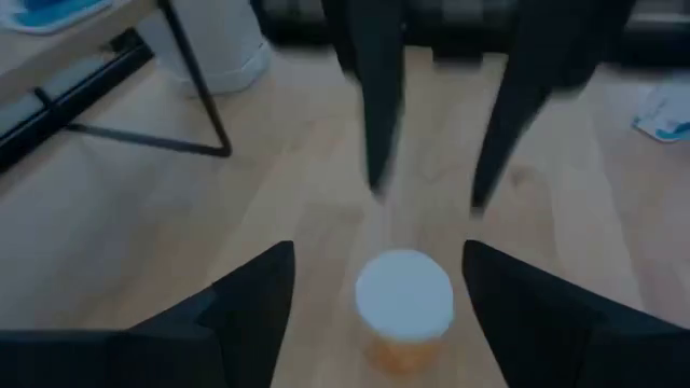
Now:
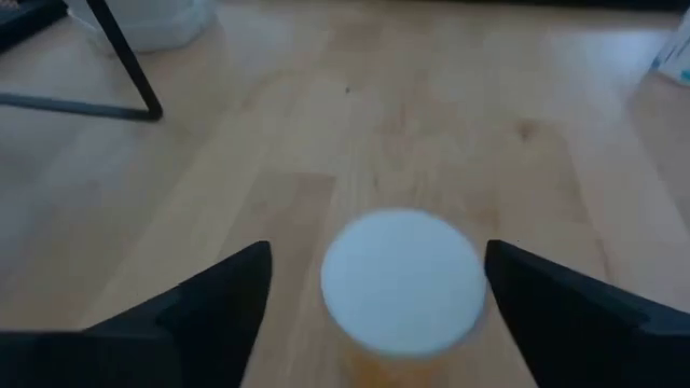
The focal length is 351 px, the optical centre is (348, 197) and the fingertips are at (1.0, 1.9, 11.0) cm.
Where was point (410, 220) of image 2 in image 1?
[413, 261]
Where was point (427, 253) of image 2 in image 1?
[420, 284]
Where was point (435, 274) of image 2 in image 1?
[423, 297]
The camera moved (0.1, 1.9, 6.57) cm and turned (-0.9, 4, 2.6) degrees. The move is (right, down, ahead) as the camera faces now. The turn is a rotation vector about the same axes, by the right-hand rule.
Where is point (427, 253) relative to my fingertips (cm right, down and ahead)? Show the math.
Same point in image 1: (420, 284)
Lens distortion: small
Without the rotation = (420, 284) rotated by (0.9, -4, -2.6) degrees = (398, 274)
Parallax in x = 398 - 427 = -29 px
Pixels from centre = 398 - 348 = 50 px
Depth = (focal length * move right - pixels from centre * move ahead) / parallax = (351 * 0.1 - 50 * 6.57) / (-29) = (35.1 - 328.5) / (-29) = -293.4 / (-29) = 10.1 cm
Right of the camera = (x - centre x) * depth / focal length = (427 - 348) * 10.1 / 351 = 2.3 cm
Down from the camera = (y - centre y) * depth / focal length = (253 - 197) * 10.1 / 351 = 1.6 cm
From the fingertips = (right, down, depth) - fingertips = (2.3, 1.6, 10.1) - (1.0, 1.9, 11.0) = (1.3, -0.3, -0.9) cm
Would closing now pinch that exact spot? yes
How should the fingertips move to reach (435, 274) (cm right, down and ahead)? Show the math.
Same point in image 1: (423, 297)
Lens distortion: small
Without the rotation = (423, 297) rotated by (0.9, -4, -2.6) degrees = (402, 287)
Parallax in x = 402 - 435 = -33 px
Pixels from centre = 402 - 348 = 54 px
Depth = (focal length * move right - pixels from centre * move ahead) / parallax = (351 * 0.1 - 54 * 6.57) / (-33) = (35.1 - 354.78) / (-33) = -319.68 / (-33) = 9.7 cm
Right of the camera = (x - centre x) * depth / focal length = (435 - 348) * 9.7 / 351 = 2.4 cm
Down from the camera = (y - centre y) * depth / focal length = (274 - 197) * 9.7 / 351 = 2.1 cm
From the fingertips = (right, down, depth) - fingertips = (2.4, 2.1, 9.7) - (1.0, 1.9, 11.0) = (1.4, 0.2, -1.3) cm
Would closing now pinch that exact spot? yes
